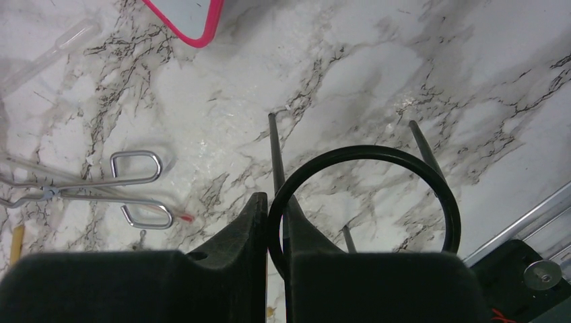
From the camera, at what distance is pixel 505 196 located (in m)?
0.240

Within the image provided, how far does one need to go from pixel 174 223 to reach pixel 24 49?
0.195m

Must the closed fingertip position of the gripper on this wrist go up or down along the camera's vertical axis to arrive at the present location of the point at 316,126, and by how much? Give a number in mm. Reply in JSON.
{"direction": "up", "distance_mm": 49}

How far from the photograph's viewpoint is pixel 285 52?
8.86 inches

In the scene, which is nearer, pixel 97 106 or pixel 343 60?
pixel 343 60

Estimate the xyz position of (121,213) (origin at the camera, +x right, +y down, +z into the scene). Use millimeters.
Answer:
(-160, 49, 280)

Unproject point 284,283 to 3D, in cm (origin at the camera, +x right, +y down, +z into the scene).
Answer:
(0.0, 1.9, 4.6)

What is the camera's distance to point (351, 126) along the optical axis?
0.774ft

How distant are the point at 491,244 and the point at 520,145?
89 millimetres

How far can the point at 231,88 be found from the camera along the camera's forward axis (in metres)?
0.237

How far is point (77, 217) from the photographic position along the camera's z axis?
0.287 meters

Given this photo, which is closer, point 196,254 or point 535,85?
point 196,254

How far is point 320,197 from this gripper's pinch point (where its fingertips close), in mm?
112

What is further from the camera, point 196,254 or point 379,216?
point 379,216

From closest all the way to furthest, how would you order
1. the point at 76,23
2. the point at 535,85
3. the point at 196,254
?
the point at 196,254
the point at 535,85
the point at 76,23

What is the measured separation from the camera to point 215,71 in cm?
23.4

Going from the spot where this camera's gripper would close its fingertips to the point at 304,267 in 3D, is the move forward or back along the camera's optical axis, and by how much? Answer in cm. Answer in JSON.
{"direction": "back", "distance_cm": 11.6}

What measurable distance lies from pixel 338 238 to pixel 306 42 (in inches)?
6.65

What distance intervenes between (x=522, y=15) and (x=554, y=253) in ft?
0.654

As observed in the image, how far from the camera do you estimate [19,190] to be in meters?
0.284

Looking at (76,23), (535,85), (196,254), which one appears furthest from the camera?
(76,23)

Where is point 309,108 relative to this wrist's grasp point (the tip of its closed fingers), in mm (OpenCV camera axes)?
(23, -63, 86)

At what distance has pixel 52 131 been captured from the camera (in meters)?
0.263

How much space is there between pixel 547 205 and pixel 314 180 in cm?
19.3

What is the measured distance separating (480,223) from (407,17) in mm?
180

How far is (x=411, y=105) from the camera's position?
0.227 meters

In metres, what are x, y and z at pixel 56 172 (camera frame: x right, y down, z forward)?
(-0.220, 0.009, 0.275)
